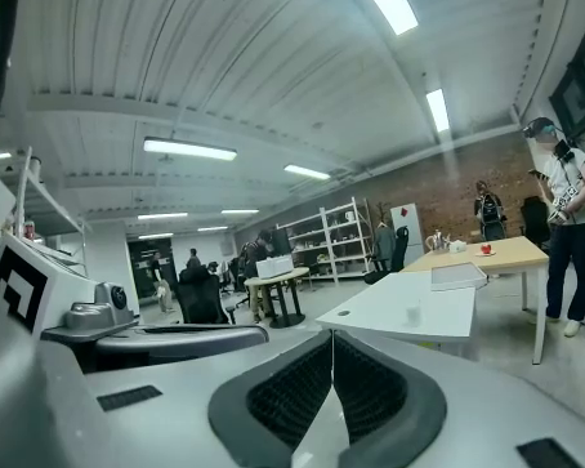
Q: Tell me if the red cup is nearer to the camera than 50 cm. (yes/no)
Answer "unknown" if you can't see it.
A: No
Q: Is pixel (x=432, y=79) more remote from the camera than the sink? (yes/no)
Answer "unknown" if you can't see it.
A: unknown
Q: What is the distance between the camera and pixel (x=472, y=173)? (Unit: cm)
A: 277 cm
